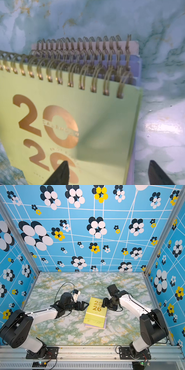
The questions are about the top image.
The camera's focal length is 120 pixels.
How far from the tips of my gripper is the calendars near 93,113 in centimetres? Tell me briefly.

The straight-line distance between the gripper tips and the calendars near 93,113 is 4.5 cm.

